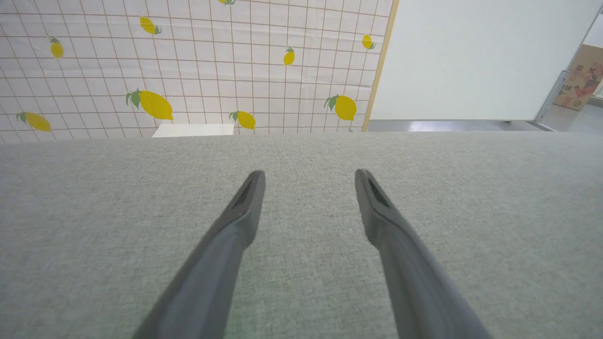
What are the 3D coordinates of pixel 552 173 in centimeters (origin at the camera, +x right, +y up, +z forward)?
(26.6, -1.5, 23.0)

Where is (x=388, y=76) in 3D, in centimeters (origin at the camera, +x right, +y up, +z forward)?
(36.9, 34.8, 96.1)

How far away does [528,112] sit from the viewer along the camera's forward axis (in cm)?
123.8

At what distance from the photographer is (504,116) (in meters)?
1.22

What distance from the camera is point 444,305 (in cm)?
6.4

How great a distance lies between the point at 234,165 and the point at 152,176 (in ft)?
0.21

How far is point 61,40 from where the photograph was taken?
1.789 feet

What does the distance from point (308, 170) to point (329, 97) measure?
61.3 cm

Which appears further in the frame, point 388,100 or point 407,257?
point 388,100

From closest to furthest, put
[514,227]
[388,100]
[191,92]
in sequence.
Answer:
1. [514,227]
2. [191,92]
3. [388,100]

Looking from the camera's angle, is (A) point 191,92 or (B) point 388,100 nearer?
(A) point 191,92

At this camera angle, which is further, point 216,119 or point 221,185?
point 216,119

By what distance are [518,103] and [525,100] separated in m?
0.04

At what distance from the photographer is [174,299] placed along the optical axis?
5.5 centimetres

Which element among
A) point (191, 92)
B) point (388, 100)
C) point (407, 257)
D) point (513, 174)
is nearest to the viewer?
point (407, 257)

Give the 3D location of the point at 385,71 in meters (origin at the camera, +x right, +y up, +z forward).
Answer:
(0.351, 0.364, 0.942)

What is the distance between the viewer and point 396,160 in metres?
0.23

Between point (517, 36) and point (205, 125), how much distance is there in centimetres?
135.6

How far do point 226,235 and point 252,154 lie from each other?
0.15m

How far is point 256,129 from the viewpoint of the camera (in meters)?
0.79

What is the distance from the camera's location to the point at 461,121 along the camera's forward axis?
3.869 ft

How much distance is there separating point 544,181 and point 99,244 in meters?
0.37

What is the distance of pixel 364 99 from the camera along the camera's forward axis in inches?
31.33
